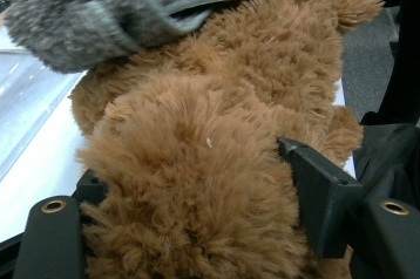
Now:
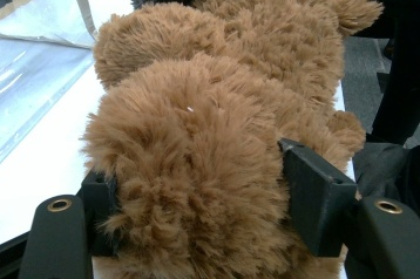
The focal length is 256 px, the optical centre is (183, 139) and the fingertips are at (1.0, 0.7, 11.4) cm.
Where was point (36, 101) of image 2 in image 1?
[31, 116]
